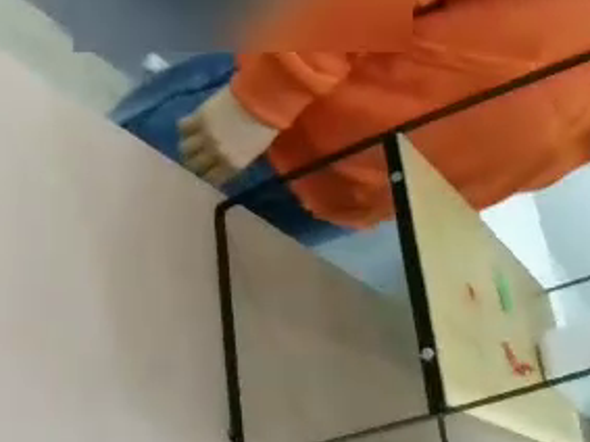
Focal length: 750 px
- In this picture, how far from the camera is the spot at pixel 340,299? (in millimeters) Write numbers in words.
- Seven hundred fifty-five millimetres.
- Pick the nearer of the spot at pixel 21,388 and the spot at pixel 405,176.
- The spot at pixel 21,388.
- Find the depth of the spot at pixel 528,415. (in millimeters) Write numbers in words.
- Five hundred seventy-five millimetres.
- Out of the spot at pixel 7,336 and the spot at pixel 505,40, which one is the farther away?
- The spot at pixel 505,40.
- The spot at pixel 21,388 from the spot at pixel 115,203, distance? (in millimeters) Write numbers in words.
- One hundred sixty-eight millimetres.
